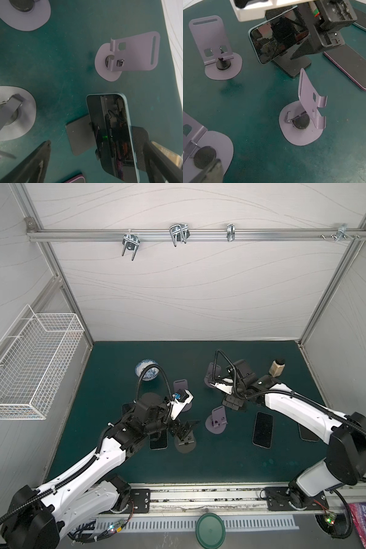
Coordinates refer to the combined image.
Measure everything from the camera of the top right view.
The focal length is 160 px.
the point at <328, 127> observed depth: 296 millimeters
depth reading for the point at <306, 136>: 290 millimeters
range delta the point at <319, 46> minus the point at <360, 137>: -119 millimeters
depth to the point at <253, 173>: 268 millimeters
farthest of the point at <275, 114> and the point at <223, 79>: the point at <223, 79>
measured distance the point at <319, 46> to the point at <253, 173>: 214 millimeters
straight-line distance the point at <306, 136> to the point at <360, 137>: 103 millimeters
